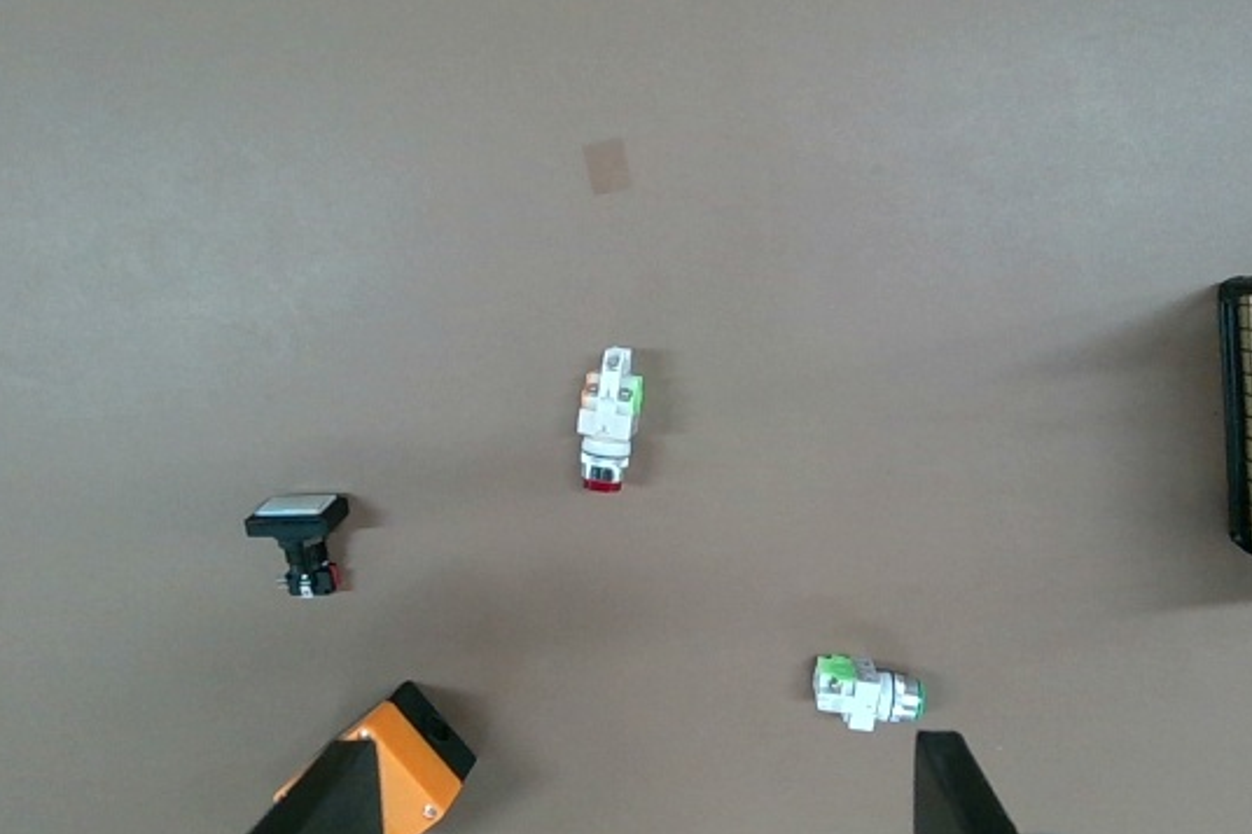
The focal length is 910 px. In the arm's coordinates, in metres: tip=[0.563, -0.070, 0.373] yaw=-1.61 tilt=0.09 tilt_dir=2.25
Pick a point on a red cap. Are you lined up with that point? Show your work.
Red cap: pixel (603, 487)
Spot straight below the gripper: (737, 423)
Gap right in the picture ≈ -0.076 m
Gap up in the picture ≈ -0.032 m
Picture right, in the arm's axes = (cos(yaw), sin(yaw)) = (cos(-1.61), sin(-1.61)) = (-0.039, -0.999)
Picture up, in the arm's axes = (-sin(yaw), cos(yaw)) = (0.999, -0.039)
Move = gap right × picture right + gap up × picture up = -0.076 × (-0.039, -0.999) + (-0.032) × (0.999, -0.039) = (-0.029, 0.077) m
Goal = tip + move = (0.563, -0.070) + (-0.029, 0.077) = (0.534, 0.007) m
Length of the move = √((-0.029)² + 0.077²) = 0.082 m
Lined up (within 0.02 m)? 0.082 ≥ 0.02, so no
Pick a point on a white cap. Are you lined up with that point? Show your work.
White cap: pixel (300, 540)
Spot straight below the gripper: (737, 423)
Gap right in the picture ≈ -0.258 m
Gap up in the picture ≈ -0.062 m
Picture right, in the arm's axes = (cos(yaw), sin(yaw)) = (cos(-1.61), sin(-1.61)) = (-0.039, -0.999)
Picture up, in the arm's axes = (-sin(yaw), cos(yaw)) = (0.999, -0.039)
Move = gap right × picture right + gap up × picture up = -0.258 × (-0.039, -0.999) + (-0.062) × (0.999, -0.039) = (-0.052, 0.260) m
Goal = tip + move = (0.563, -0.070) + (-0.052, 0.260) = (0.511, 0.190) m
Length of the move = √((-0.052)² + 0.260²) = 0.265 m
Lined up (within 0.02 m)? 0.265 ≥ 0.02, so no
